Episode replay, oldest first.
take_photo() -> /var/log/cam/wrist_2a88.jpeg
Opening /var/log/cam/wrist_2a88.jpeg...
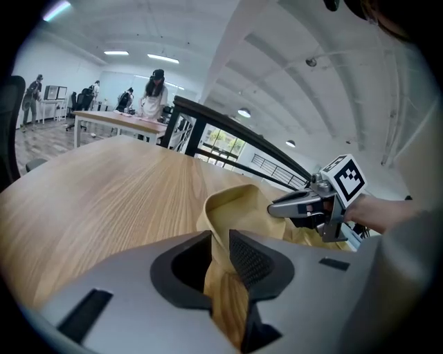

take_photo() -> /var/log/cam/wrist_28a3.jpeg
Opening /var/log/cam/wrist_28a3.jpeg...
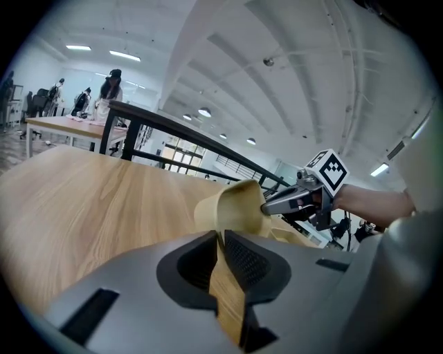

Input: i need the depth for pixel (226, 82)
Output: ~3.22 meters
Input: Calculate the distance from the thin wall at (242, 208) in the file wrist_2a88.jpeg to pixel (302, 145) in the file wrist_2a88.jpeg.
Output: ~7.18 meters
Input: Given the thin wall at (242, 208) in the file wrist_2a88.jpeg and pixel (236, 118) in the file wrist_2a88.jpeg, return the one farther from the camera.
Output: pixel (236, 118) in the file wrist_2a88.jpeg
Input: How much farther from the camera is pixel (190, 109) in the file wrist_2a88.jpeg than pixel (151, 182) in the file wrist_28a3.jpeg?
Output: 0.12 meters
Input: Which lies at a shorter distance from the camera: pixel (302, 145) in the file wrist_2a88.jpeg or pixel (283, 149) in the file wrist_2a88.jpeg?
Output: pixel (302, 145) in the file wrist_2a88.jpeg
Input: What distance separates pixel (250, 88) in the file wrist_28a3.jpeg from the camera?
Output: ~3.13 meters
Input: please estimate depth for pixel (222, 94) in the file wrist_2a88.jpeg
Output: ~5.01 meters
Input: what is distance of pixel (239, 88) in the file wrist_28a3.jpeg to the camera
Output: ~3.32 meters
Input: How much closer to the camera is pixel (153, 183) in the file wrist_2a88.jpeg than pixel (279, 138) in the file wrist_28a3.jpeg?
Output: 5.27 meters
